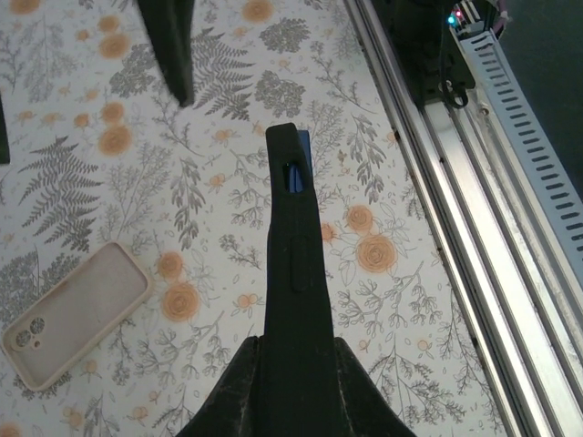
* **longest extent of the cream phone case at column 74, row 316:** 15.5 cm
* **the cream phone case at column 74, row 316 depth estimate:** 40.0 cm
